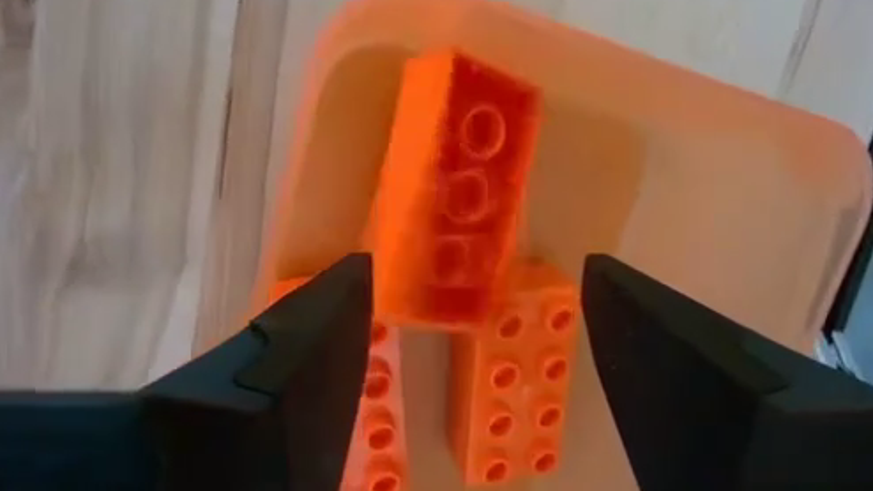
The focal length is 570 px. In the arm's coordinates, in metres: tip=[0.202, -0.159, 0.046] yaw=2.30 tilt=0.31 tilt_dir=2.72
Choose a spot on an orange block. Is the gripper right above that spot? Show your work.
Orange block: pixel (463, 126)
Spot straight below the gripper: (454, 247)
Error right in the image ≈ 0.002 m
Error up in the image ≈ 0.028 m
Image right, in the arm's axes = (cos(yaw), sin(yaw)) = (cos(2.30), sin(2.30)) = (-0.666, 0.746)
Image up, in the arm's axes = (-sin(yaw), cos(yaw)) = (-0.746, -0.666)
Move = error right × image right + error up × image up = 0.002 × (-0.666, 0.746) + 0.028 × (-0.746, -0.666) = (-0.022, -0.017) m
Goal = tip + move = (0.202, -0.159) + (-0.022, -0.017) = (0.180, -0.176) m
Distance to move = √((-0.022)² + (-0.017)²) = 0.028 m
Lined up (within 0.02 m)? 0.028 ≥ 0.02, so no
